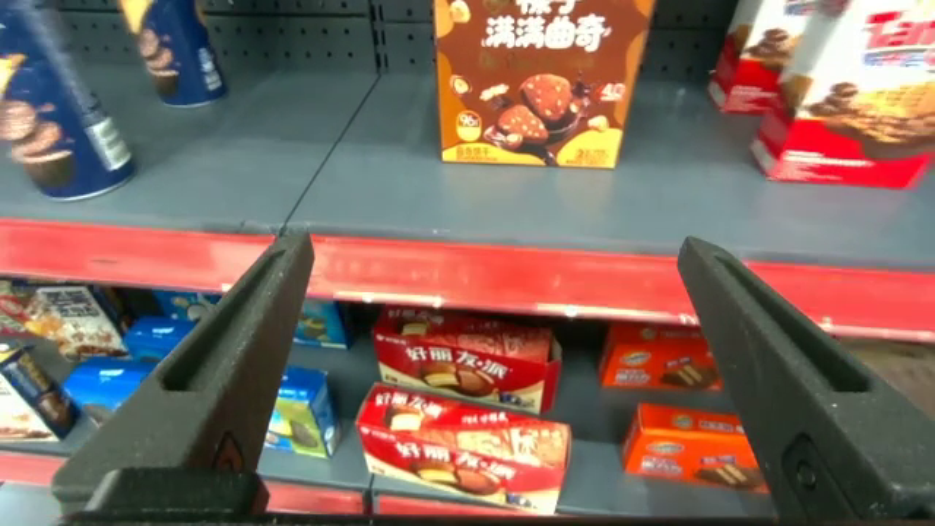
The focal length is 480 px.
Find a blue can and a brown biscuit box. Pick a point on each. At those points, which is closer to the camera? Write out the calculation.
Blue can: pixel (167, 24), depth: about 41.1 cm
Brown biscuit box: pixel (536, 60), depth: about 31.4 cm
Comparison: 31.4 < 41.1
Answer: brown biscuit box
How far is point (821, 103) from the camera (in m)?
0.319
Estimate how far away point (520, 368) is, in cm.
61.3
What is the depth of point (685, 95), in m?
0.482
